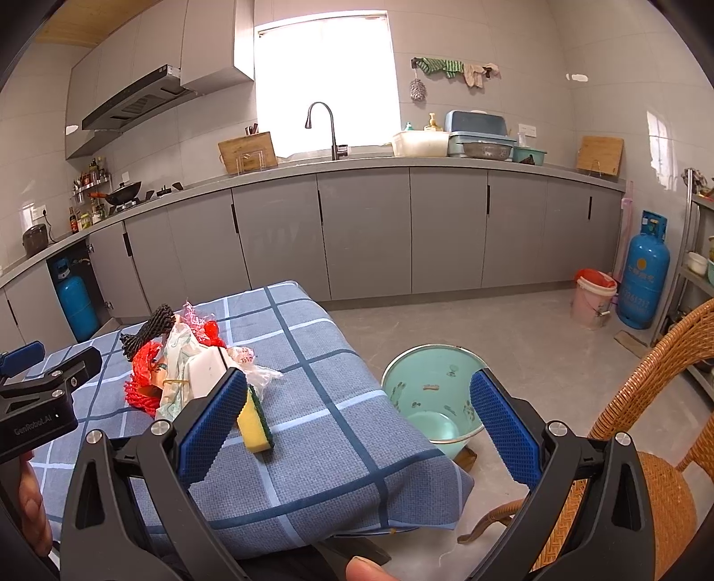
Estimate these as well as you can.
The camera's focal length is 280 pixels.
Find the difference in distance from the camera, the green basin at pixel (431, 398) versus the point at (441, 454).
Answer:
342 millimeters farther.
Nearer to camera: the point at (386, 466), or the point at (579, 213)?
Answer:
The point at (386, 466) is the nearer one.
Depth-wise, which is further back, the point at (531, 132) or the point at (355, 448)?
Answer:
Probably the point at (531, 132).
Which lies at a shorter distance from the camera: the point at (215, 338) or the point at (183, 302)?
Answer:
The nearer one is the point at (215, 338).
